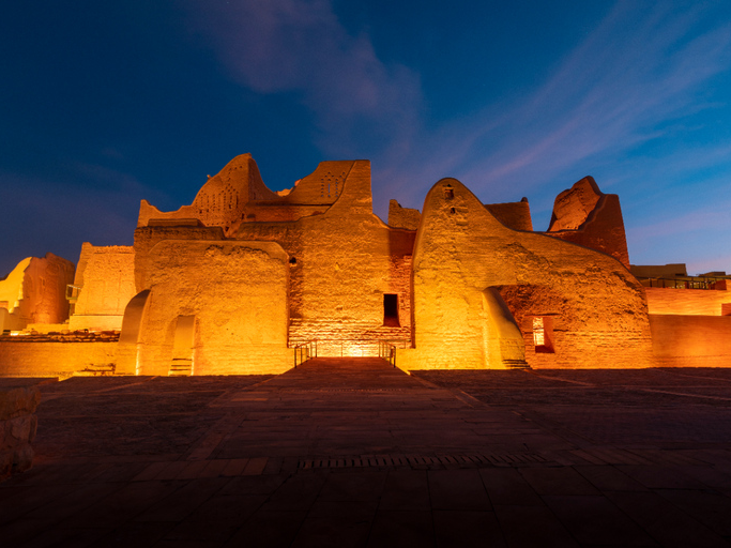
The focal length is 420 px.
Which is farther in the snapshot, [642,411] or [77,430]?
[642,411]

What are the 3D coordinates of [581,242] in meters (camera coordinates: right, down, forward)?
(8.96, -1.32, 17.76)

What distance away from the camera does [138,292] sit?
14.2 meters

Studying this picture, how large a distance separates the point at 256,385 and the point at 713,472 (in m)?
5.36

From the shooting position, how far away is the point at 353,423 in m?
3.85

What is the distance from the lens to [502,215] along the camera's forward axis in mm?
19931

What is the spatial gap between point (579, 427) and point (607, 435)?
10.8 inches

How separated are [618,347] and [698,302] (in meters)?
7.33

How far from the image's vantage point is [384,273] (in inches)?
612

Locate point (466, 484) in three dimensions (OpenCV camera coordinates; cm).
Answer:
(55, 116, 234)

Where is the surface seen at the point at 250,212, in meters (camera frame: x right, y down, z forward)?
(-5.64, -3.03, 20.61)

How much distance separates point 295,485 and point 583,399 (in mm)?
4194

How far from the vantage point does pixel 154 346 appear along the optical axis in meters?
13.1

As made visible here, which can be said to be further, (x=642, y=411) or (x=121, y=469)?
(x=642, y=411)

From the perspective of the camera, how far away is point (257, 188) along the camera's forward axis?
24.3 meters

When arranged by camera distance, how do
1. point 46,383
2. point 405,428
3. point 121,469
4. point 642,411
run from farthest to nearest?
point 46,383
point 642,411
point 405,428
point 121,469

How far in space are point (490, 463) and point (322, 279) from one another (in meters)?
12.8

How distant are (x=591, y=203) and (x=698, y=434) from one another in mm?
17587

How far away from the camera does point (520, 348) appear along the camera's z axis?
38.0ft

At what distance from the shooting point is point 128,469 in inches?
106

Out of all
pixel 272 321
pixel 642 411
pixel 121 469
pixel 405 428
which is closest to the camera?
pixel 121 469

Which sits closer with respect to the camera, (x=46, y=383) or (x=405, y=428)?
(x=405, y=428)

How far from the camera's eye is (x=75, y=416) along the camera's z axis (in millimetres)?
4282
